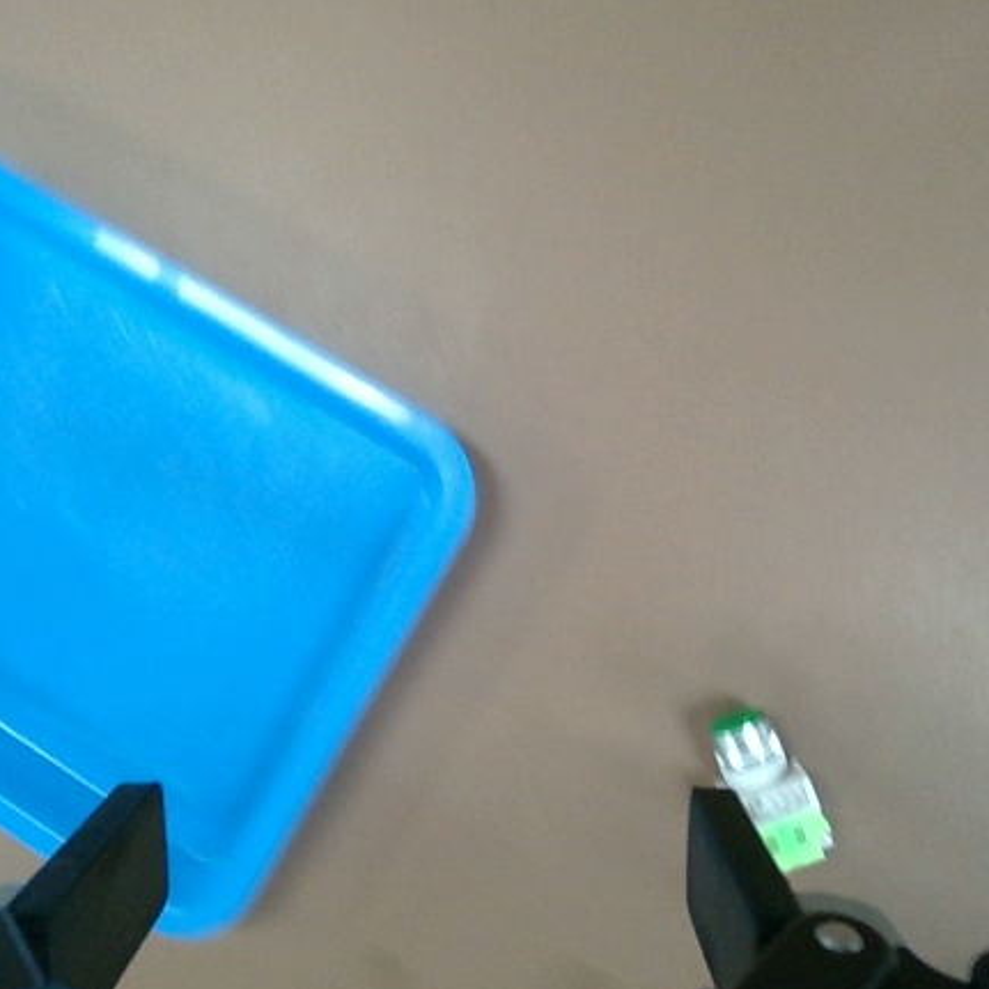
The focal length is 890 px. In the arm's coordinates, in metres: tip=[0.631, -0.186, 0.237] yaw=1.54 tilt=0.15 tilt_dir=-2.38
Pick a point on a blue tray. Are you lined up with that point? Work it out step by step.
Blue tray: pixel (86, 535)
Going straight down, the gripper lands at: (518, 644)
Gap right in the image ≈ -0.209 m
Gap up in the image ≈ 0.055 m
Image right, in the arm's axes = (cos(yaw), sin(yaw)) = (cos(1.54), sin(1.54)) = (0.031, 1.000)
Image up, in the arm's axes = (-sin(yaw), cos(yaw)) = (-1.000, 0.031)
Move = gap right · image right + gap up · image up = -0.209 · (0.031, 1.000) + 0.055 · (-1.000, 0.031) = (-0.061, -0.207) m
Goal = tip + move = (0.631, -0.186) + (-0.061, -0.207) = (0.570, -0.393) m
Length of the move = √((-0.061)² + (-0.207)²) = 0.216 m
Lined up (within 0.02 m)? 0.216 ≥ 0.02, so no
